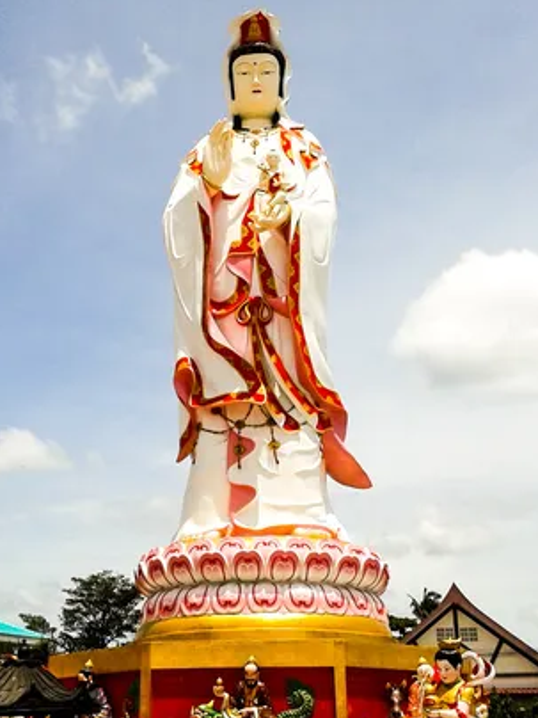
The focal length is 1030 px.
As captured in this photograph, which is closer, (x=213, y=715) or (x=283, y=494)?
(x=213, y=715)

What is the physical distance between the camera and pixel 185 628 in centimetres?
1385

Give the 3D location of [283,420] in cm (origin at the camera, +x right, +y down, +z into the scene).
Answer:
(21, 92, 1547)

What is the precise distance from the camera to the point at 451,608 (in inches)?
1286

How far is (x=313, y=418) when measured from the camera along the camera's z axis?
15676mm

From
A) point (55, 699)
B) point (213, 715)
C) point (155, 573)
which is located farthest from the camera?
point (155, 573)

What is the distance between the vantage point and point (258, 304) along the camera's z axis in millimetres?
15757

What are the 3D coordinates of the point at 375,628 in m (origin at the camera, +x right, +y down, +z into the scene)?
(1.49, 3.78, 14.60)

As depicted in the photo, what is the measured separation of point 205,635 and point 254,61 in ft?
30.5

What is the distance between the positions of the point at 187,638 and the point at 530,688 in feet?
71.8

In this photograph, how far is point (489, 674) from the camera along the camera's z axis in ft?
41.7

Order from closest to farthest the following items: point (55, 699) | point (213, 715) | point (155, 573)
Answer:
point (55, 699) → point (213, 715) → point (155, 573)

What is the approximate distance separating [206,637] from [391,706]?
253 cm

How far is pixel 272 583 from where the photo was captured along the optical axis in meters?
14.1

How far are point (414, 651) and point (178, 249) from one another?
6927 mm

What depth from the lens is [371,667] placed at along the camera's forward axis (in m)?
13.4

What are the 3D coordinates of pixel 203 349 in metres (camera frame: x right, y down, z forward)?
(-1.01, -0.15, 15.79)

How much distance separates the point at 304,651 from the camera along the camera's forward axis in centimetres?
1293

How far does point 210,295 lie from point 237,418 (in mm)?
1969

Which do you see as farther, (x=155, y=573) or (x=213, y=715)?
(x=155, y=573)

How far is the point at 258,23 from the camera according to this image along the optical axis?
1726 cm

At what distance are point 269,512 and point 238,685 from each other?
2864 mm
